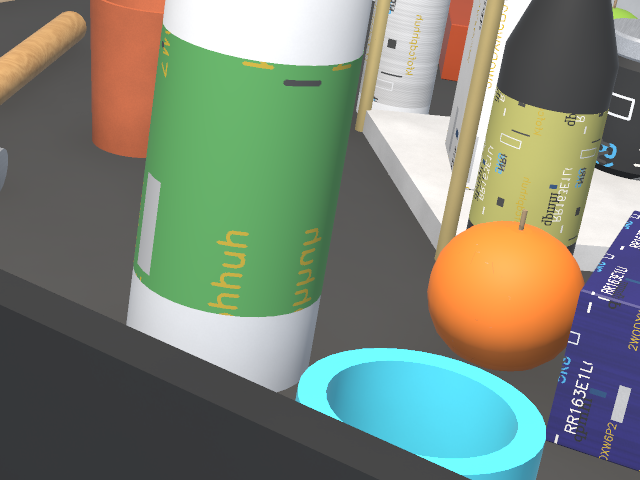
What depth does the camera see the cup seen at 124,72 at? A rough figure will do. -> 90 cm
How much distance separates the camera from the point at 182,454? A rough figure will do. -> 44 cm
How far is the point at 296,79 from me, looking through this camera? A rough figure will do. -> 60 cm
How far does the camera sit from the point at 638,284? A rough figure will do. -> 65 cm
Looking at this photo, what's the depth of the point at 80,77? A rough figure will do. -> 106 cm
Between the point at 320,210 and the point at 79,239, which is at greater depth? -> the point at 79,239
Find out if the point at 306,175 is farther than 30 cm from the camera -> yes
